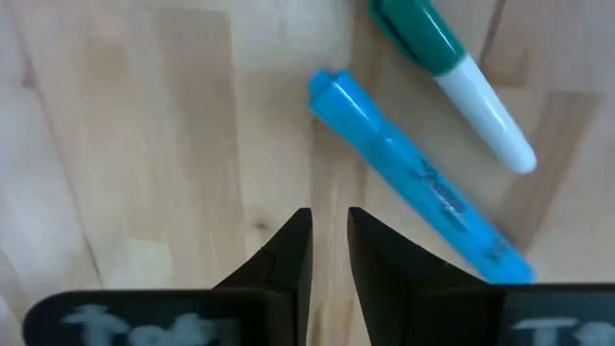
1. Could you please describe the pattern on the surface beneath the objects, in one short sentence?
The surface has a light wood-grain pattern made of strips in slightly different shades.
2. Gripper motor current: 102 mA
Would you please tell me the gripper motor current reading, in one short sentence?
The gripper motor current is 102 mA.
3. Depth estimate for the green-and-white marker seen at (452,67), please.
3.8 inches
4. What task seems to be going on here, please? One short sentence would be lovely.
The gripper seems to be approaching the markers, perhaps to pick one up.
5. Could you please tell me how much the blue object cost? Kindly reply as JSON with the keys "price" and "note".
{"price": null, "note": "The price can't be told from the photo."}
